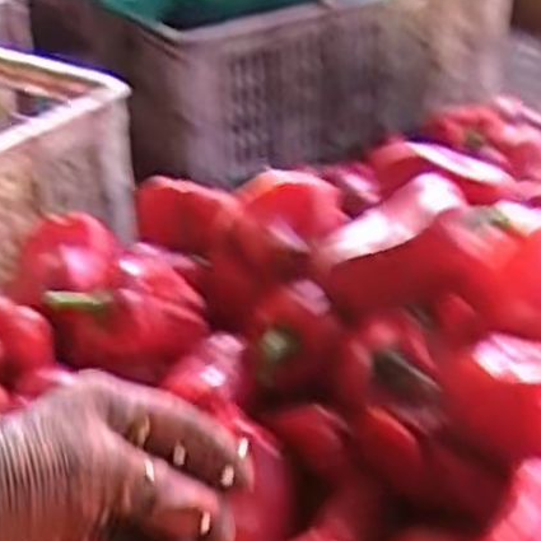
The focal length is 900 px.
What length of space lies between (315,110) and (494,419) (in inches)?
26.43

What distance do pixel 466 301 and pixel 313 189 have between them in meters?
0.16

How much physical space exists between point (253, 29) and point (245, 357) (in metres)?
0.46

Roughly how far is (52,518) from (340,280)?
34.4cm

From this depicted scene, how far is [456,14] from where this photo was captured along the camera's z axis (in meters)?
1.19

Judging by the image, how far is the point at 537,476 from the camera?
51.3cm

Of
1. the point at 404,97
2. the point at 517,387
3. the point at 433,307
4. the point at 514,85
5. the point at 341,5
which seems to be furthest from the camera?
the point at 514,85

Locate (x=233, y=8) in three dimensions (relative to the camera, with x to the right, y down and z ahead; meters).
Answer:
(-0.047, -0.331, 1.132)

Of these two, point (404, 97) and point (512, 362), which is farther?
point (404, 97)

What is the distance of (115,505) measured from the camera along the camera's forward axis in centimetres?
36.8

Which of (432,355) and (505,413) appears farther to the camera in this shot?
(432,355)

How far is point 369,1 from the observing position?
1.07m

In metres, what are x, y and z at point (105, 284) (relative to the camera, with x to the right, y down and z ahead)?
(-0.142, 0.012, 0.765)

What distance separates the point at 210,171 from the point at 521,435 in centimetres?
67.2

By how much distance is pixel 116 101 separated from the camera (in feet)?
2.84

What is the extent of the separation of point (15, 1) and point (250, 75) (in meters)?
0.36

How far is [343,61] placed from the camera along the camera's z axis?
1.15m

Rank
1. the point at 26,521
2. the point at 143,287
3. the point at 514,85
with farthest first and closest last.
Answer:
1. the point at 514,85
2. the point at 143,287
3. the point at 26,521

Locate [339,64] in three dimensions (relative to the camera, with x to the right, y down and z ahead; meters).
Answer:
(0.087, -0.264, 1.156)

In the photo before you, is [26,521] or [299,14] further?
[299,14]

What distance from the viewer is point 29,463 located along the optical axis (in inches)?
13.72

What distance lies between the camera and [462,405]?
57.7 cm

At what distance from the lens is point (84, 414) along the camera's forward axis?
369 millimetres
